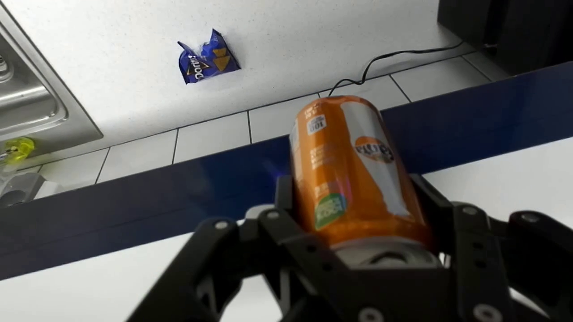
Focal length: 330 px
[request] How far back from the lens is point <526, 171> in mm? Just the number.
[reply] 214
[request] Camera-wise, point <269, 215> or point <455, 24>, which is closer?
[reply] point <269, 215>
[request] Check which of point <510, 117> and point <305, 202> is farther from the camera.
[reply] point <510, 117>
[request] which one is more distant point <459, 79> or point <274, 179>
[reply] point <459, 79>
[request] How far is point <269, 215> away from point <510, 117> in mm? Just the number.
[reply] 199
[request] Point <455, 24> and point <274, 179>: distance in mm? Just the number.
[reply] 731
